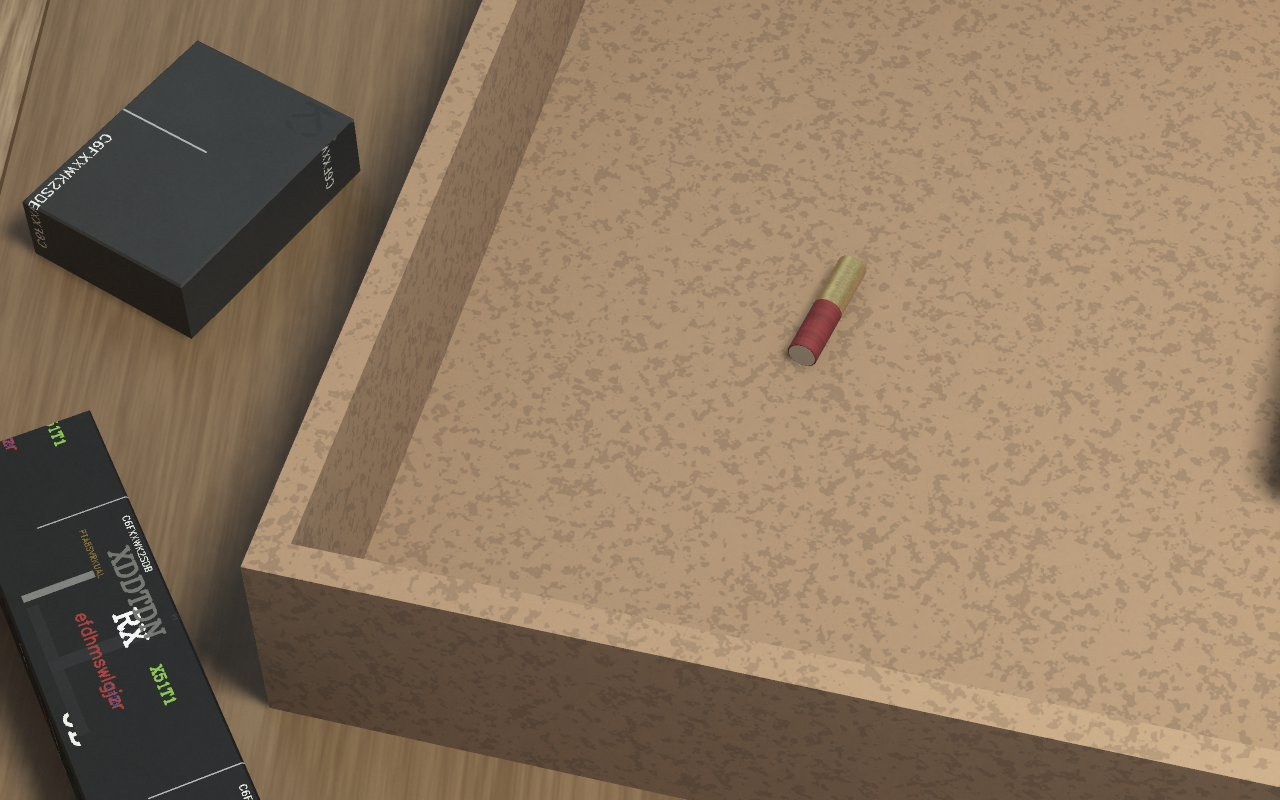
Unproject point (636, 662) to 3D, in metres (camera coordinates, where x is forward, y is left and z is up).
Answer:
(0.880, 0.001, -0.075)

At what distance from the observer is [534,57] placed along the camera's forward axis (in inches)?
42.65

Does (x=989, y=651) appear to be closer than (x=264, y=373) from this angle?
Yes

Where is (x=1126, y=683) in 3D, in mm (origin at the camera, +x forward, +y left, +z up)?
(951, -151, -88)

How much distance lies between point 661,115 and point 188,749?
324mm

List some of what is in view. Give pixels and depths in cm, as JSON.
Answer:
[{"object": "box", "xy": [193, 188], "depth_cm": 105.5}]

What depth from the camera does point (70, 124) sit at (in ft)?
3.656

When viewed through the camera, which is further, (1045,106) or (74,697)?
(1045,106)

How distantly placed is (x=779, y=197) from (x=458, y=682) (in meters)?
0.251

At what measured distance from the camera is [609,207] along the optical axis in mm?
1080

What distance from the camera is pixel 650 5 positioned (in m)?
1.143

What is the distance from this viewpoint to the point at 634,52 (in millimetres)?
1128

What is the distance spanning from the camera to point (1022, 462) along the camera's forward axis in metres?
1.006

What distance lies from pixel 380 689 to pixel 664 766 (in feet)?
0.293

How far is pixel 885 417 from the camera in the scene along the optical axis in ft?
3.342

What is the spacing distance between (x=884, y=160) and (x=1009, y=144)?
0.045 meters

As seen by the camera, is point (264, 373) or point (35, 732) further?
point (264, 373)

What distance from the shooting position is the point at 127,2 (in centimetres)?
115.4
